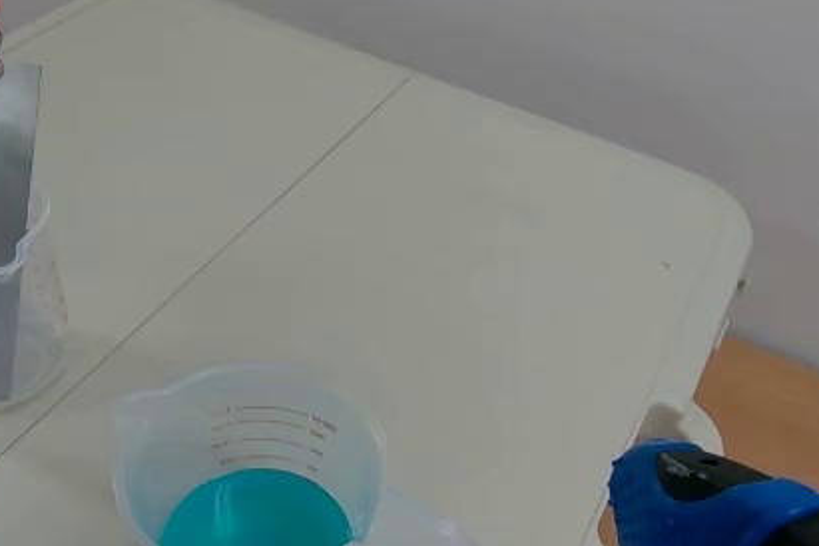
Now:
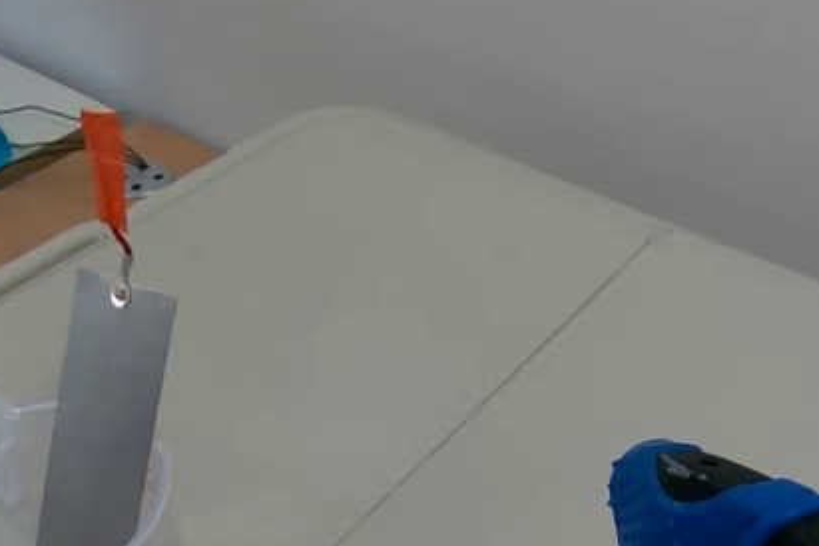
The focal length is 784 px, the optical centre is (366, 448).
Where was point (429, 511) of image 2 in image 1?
[243, 268]
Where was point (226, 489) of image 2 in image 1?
[80, 263]
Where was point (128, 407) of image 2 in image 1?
[9, 151]
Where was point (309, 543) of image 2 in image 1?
[153, 293]
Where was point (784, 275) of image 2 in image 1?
[501, 107]
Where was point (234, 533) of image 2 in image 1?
[91, 291]
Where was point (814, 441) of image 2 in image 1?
[518, 211]
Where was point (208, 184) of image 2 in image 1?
[26, 43]
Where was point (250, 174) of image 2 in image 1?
[63, 35]
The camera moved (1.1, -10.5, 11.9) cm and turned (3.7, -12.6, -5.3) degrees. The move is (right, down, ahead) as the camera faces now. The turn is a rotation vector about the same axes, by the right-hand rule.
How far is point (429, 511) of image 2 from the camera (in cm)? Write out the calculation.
In image 1: (243, 268)
Lens distortion: small
Without the rotation = (243, 268) rotated by (-3.7, 12.6, 5.3) degrees = (431, 319)
Parallax in y = 319 − 511 = -192 px
Pixels from centre = 319 − 448 = -129 px
Depth = (focal length × move down − pixels from centre × move ahead) / parallax = (784 × (-10.5) − (-129) × 11.9) / (-192) = (-8232 − (-1535.1)) / (-192) = -6696.9 / (-192) = 34.9 cm
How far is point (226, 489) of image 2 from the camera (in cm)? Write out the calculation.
In image 1: (80, 263)
Lens distortion: small
Without the rotation = (80, 263) rotated by (-3.7, 12.6, 5.3) degrees = (280, 307)
Parallax in y = 307 − 489 = -182 px
Pixels from centre = 307 − 448 = -141 px
Depth = (focal length × move down − pixels from centre × move ahead) / parallax = (784 × (-10.5) − (-141) × 11.9) / (-182) = (-8232 − (-1677.9)) / (-182) = -6554.1 / (-182) = 36.0 cm
